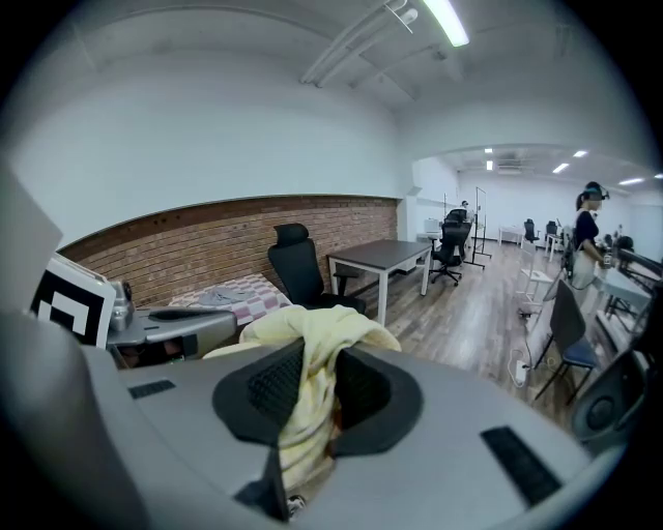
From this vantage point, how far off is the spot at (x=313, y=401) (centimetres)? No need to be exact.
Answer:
About 9 centimetres.
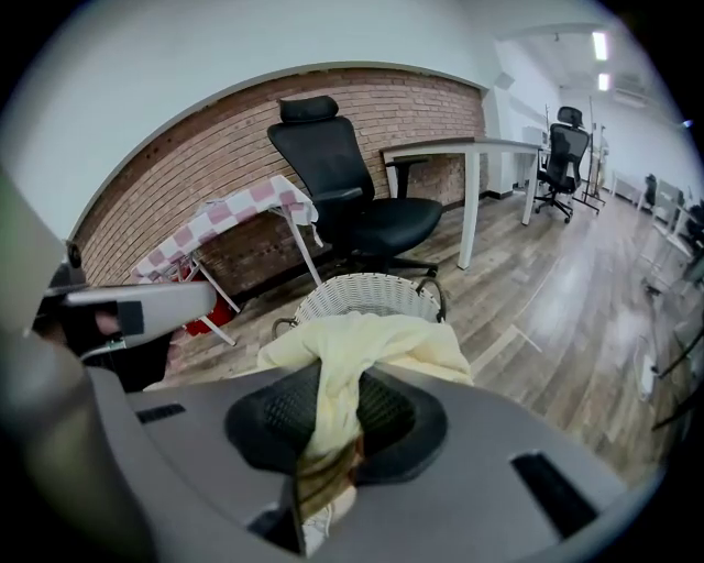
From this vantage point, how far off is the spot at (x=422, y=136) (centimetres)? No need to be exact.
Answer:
About 107 centimetres.
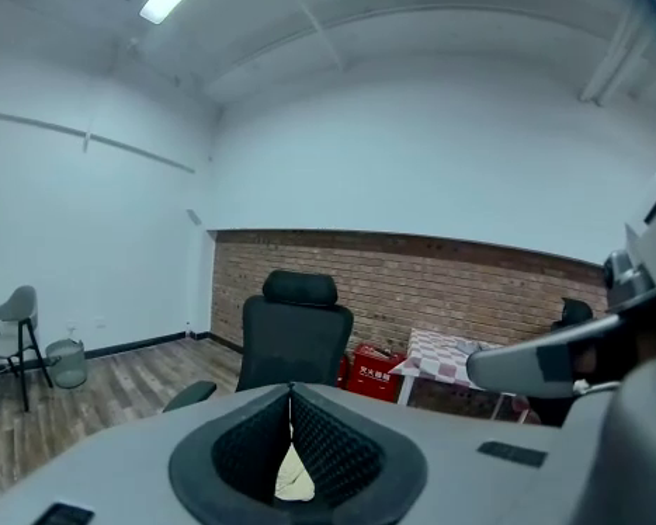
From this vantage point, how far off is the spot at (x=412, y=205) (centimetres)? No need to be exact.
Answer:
About 144 centimetres.
